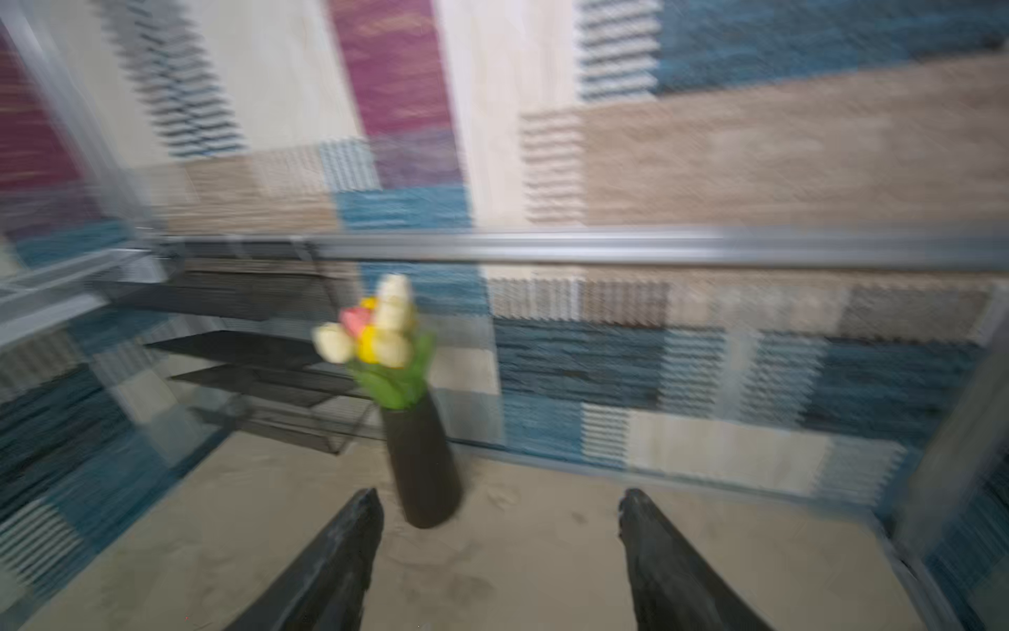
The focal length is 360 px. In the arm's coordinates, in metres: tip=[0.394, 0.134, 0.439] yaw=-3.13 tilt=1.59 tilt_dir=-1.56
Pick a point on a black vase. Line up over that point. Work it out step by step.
Black vase: at (423, 464)
Where the gripper would land: below the picture
Gap right in the picture ~ -0.130 m
Gap up in the picture ~ 0.291 m
Picture right, in the arm's axes = (cos(yaw), sin(yaw)) = (cos(-3.13), sin(-3.13)) = (-1.000, -0.012)
Picture up, in the arm's axes = (-sin(yaw), cos(yaw)) = (0.012, -1.000)
Move = gap right * picture right + gap up * picture up = -0.130 * (-1.000, -0.012) + 0.291 * (0.012, -1.000) = (0.133, -0.289) m
Target = tip + move = (0.394, 0.134) + (0.133, -0.289) = (0.527, -0.155) m
Length of the move = sqrt(0.133**2 + (-0.289)**2) = 0.318 m
Lined up already (within 0.02 m)? 0.318 >= 0.02, so no
